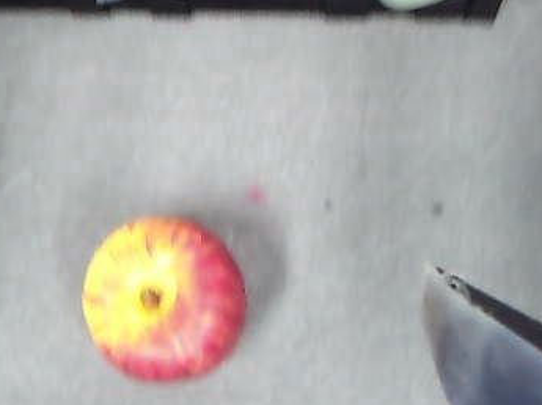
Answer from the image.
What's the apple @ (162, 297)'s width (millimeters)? The apple @ (162, 297): about 69 mm.
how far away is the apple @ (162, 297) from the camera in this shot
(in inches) 11.5 in from the camera.
